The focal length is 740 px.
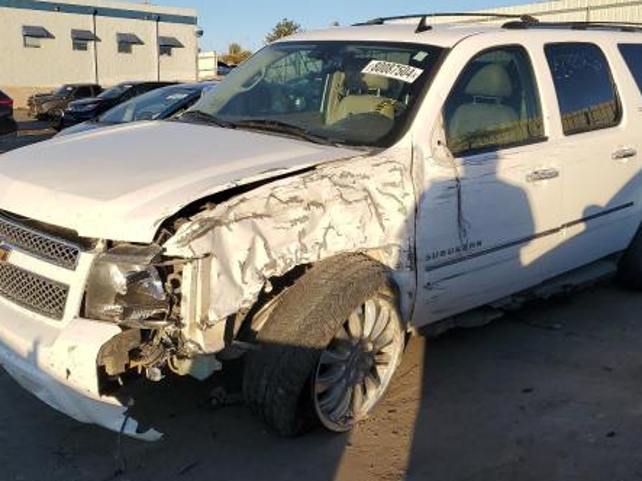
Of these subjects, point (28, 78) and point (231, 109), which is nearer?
point (231, 109)

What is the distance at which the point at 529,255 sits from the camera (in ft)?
14.0

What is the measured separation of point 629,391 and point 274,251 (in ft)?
7.37

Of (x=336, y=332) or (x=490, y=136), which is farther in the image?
(x=490, y=136)

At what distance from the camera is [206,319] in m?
2.85

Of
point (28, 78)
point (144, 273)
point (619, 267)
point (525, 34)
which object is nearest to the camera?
point (144, 273)

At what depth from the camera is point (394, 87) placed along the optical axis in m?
3.87

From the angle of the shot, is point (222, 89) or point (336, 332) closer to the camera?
point (336, 332)

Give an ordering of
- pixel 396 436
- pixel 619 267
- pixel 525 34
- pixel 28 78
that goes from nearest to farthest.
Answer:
pixel 396 436 < pixel 525 34 < pixel 619 267 < pixel 28 78

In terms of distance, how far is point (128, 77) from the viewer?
42.5 metres

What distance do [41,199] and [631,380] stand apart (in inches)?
128

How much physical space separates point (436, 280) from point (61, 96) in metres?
24.3

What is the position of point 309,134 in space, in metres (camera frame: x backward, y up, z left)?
(-3.79, 0.55, 0.06)

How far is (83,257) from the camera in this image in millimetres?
2871

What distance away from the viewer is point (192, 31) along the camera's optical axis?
45182mm

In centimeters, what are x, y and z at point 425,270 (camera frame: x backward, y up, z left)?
(-364, -15, -52)

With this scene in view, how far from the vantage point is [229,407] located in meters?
3.79

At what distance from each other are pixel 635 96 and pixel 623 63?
0.24 m

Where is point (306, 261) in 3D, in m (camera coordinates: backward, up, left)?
(-3.16, -0.09, 0.06)

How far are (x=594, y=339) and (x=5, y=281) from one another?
11.6 feet

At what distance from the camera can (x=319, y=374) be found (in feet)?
11.1

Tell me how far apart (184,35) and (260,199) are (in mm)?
44395

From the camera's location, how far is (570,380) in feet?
13.6
